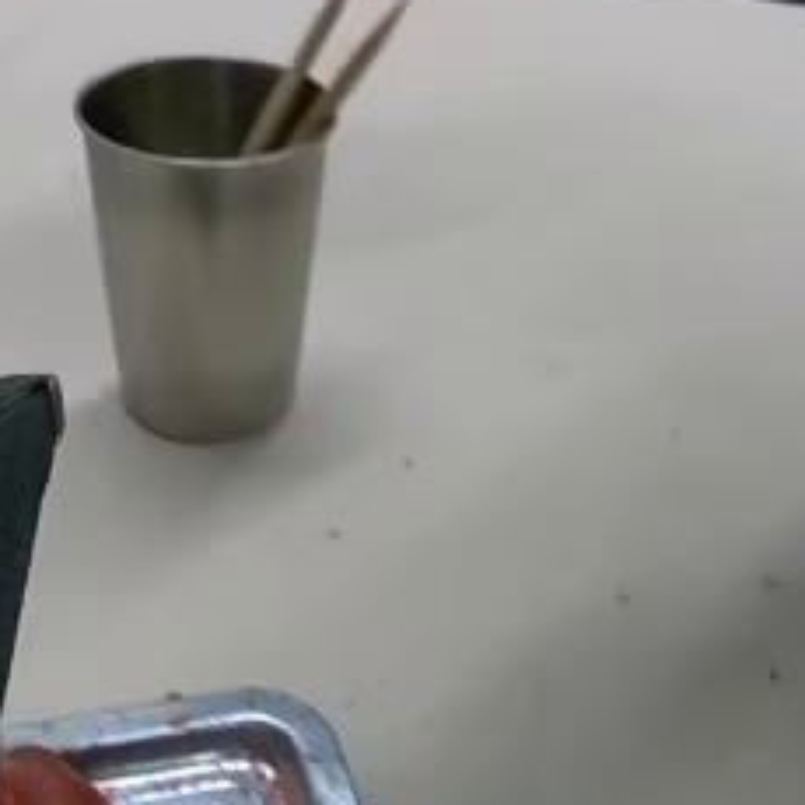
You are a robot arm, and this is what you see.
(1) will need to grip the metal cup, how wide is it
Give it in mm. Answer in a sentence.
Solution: A gripper closing on the metal cup needs an opening of about 52 mm.
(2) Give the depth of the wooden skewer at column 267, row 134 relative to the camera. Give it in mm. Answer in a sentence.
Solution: The distance from the camera to the wooden skewer at column 267, row 134 is 345 mm.
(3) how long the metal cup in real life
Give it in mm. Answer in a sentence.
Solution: Along its longest axis, the metal cup measures 99 mm.
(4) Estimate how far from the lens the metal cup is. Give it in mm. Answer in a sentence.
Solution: The distance from the camera to the metal cup comes out to 325 mm.
